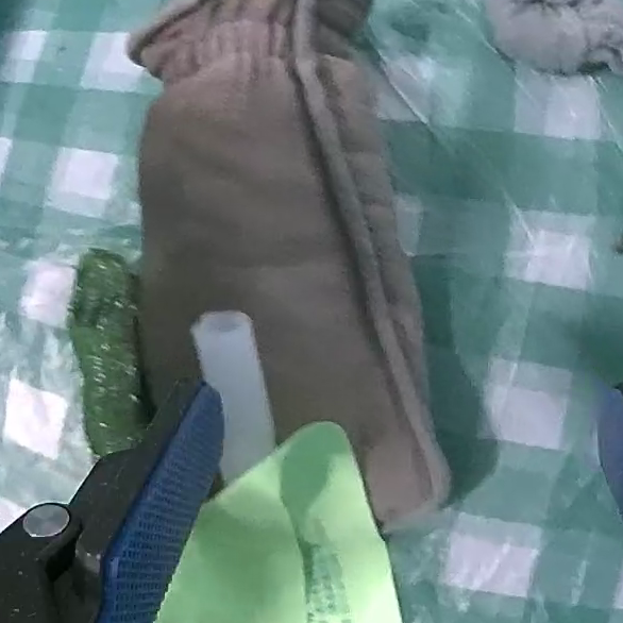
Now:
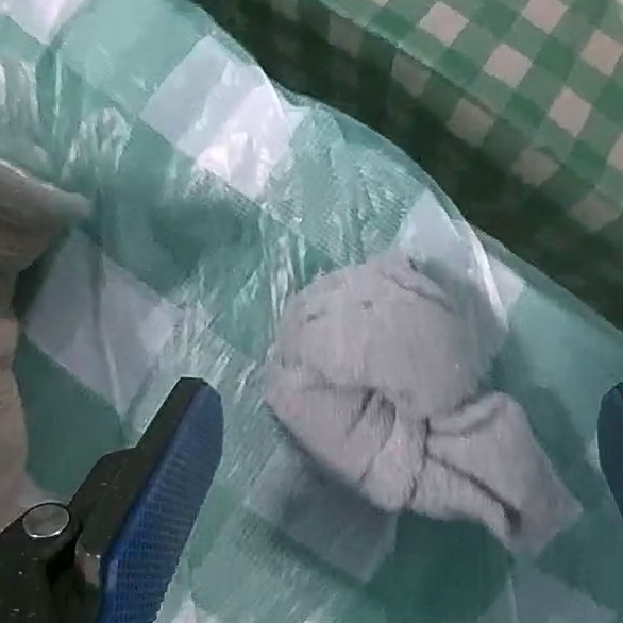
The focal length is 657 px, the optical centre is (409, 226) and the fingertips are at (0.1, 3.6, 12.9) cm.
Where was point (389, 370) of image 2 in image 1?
out of view
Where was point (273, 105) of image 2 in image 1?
out of view
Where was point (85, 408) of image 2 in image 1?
[401, 133]
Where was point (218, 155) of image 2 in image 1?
out of view
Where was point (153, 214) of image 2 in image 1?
[393, 22]
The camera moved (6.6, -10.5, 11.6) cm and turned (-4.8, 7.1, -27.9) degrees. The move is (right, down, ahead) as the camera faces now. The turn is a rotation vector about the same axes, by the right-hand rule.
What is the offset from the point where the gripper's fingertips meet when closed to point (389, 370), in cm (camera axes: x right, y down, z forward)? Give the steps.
Same point in image 1: out of view, so can't triangulate
Depth ≈ 11.0 cm
Right of the camera = (x - centre x) · depth / focal length = (389 - 409) · 11.0 / 657 = -0.3 cm
Down from the camera = (y - centre y) · depth / focal length = (370 - 226) · 11.0 / 657 = 2.4 cm
From the fingertips = (right, down, depth) - fingertips = (-0.3, 2.4, 11.0) - (0.1, 3.6, 12.9) = (-0.4, -1.2, -1.9) cm
Between the fingers? maybe
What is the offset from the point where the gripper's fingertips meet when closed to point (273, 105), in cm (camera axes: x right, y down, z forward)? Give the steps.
Same point in image 1: out of view, so can't triangulate
Depth ≈ 14.7 cm
Right of the camera = (x - centre x) · depth / focal length = (273 - 409) · 14.7 / 657 = -3.0 cm
Down from the camera = (y - centre y) · depth / focal length = (105 - 226) · 14.7 / 657 = -2.7 cm
From the fingertips = (right, down, depth) - fingertips = (-3.0, -2.7, 14.7) - (0.1, 3.6, 12.9) = (-3.1, -6.3, 1.8) cm
Between the fingers? no
